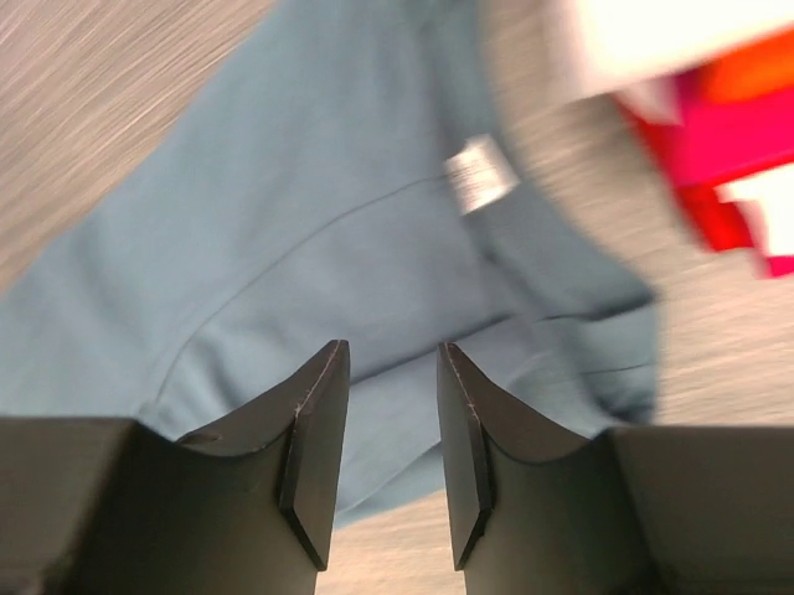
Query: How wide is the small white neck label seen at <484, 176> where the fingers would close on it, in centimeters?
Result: 2.5 cm
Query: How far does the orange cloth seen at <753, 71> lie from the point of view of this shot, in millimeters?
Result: 95 mm
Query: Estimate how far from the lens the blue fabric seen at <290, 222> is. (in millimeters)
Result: 255 mm
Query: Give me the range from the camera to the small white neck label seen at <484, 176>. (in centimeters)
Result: 21.6 cm
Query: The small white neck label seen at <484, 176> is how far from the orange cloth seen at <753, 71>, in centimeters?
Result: 12.5 cm
